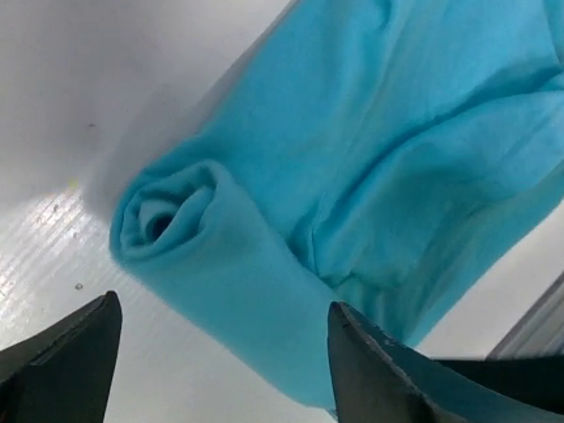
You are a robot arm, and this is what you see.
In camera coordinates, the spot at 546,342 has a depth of 0.421 m.
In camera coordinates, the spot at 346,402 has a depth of 0.121 m.
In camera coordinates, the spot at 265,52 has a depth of 0.197 m.
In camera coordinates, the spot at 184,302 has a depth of 0.195 m.
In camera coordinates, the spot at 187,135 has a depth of 0.200 m.
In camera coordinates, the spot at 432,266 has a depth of 0.300 m.
